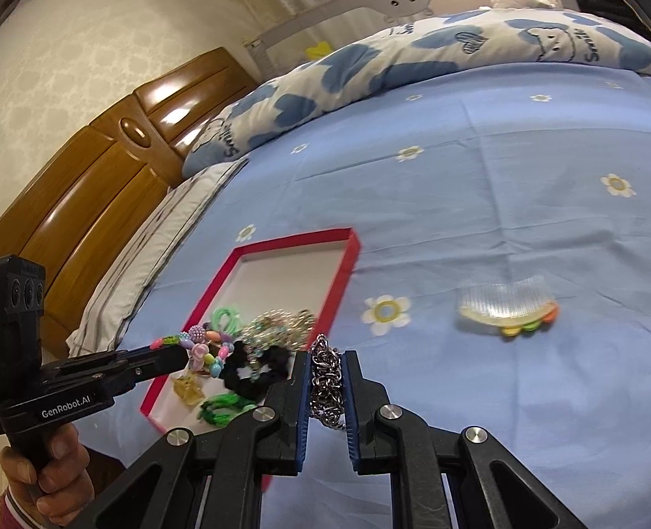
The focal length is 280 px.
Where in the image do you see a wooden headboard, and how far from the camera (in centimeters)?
[101,178], 79.8 centimeters

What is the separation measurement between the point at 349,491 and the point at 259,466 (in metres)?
0.142

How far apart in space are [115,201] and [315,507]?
1.138m

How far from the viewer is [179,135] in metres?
1.088

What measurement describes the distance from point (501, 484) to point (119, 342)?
2.212 ft

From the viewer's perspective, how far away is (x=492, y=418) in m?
0.143

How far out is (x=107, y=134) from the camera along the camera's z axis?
0.808 m

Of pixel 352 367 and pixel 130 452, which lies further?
pixel 130 452

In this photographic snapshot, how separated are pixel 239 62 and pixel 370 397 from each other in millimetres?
1955

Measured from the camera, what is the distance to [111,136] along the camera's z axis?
824 mm

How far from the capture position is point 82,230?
0.733m

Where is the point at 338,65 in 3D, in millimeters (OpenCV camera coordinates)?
(41, -626, 725)

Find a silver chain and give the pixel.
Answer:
(327,387)

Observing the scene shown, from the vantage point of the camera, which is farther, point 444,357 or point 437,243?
point 437,243

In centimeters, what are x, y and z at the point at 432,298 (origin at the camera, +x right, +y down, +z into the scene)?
(9.5, 2.9, 23.7)

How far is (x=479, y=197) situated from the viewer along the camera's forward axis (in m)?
0.291

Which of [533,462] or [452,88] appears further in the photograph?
[452,88]

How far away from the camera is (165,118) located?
1029mm

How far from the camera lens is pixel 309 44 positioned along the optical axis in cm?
129.4
